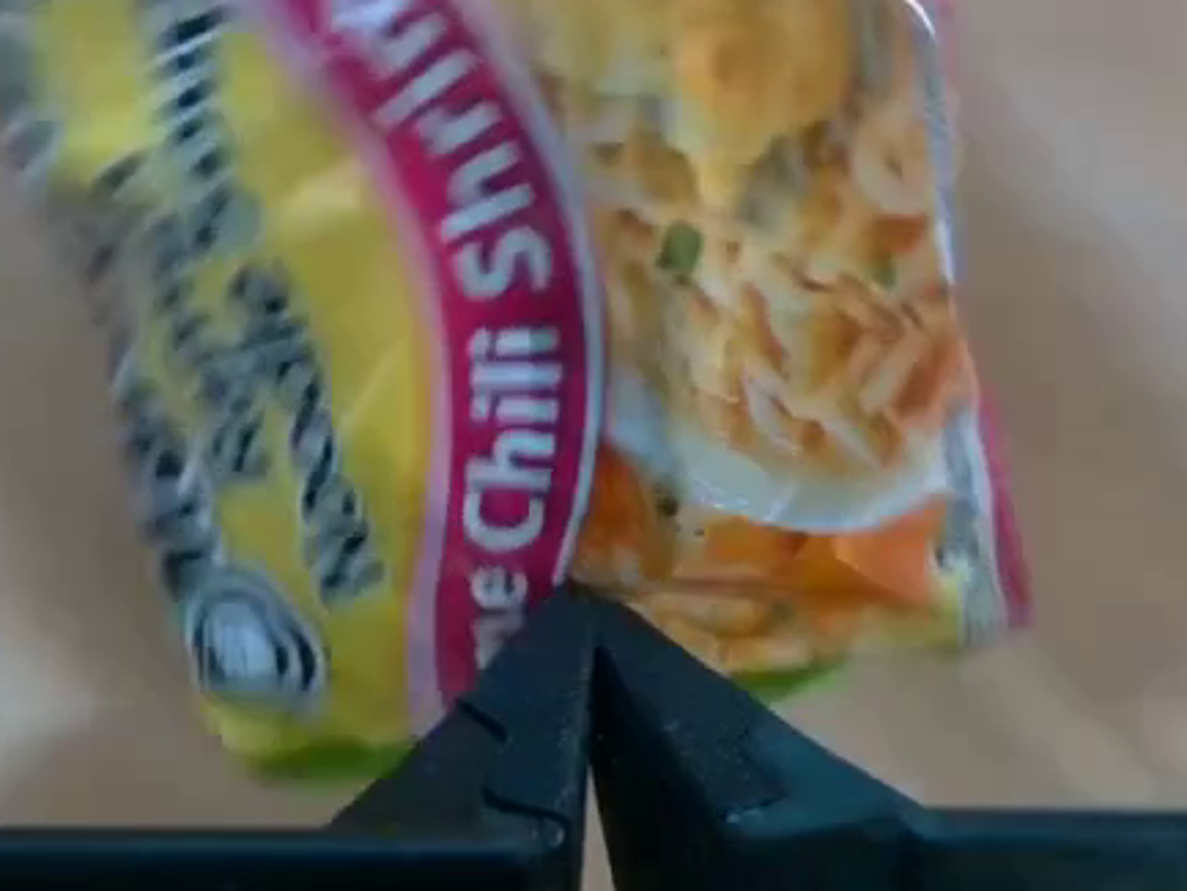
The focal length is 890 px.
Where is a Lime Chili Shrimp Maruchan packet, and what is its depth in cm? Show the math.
Location: (505, 237)
Opposite edges: (113, 387), (946, 252)
Span in pixels = sqrt((946 - 113)^2 + (387 - 252)^2) = 844 px
Actual span: about 10.4 cm
Depth = focal length * actual span / span in pixels = 890 * 10.4 / 844 = 11.0 cm
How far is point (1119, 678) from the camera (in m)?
0.14
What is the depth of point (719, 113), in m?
0.10
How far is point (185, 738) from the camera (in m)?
0.15
